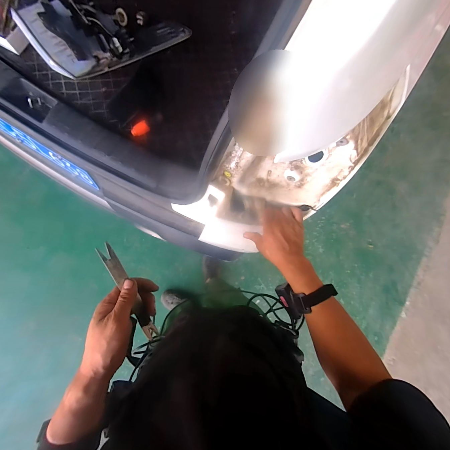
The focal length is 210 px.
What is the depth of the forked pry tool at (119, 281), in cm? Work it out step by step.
Opposite edges: (105, 246), (157, 336)
Real span parallel to the image plane ≈ 16.6 cm
Apparent span = √((157 - 105)² + (336 - 246)²) = 104 px
Distance from the camera = focal length · real span / apparent span = 210 · 16.6 / 104 = 33.5 cm
